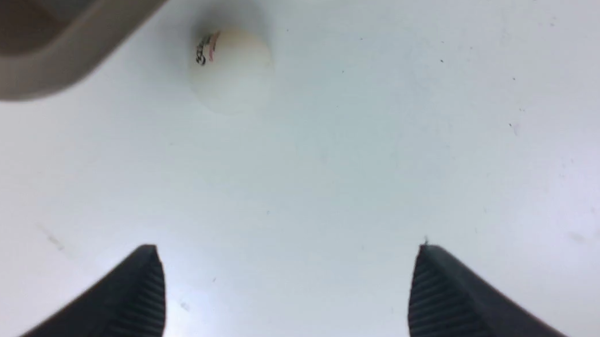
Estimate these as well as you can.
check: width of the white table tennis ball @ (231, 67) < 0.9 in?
Nope
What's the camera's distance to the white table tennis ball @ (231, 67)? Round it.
10 in
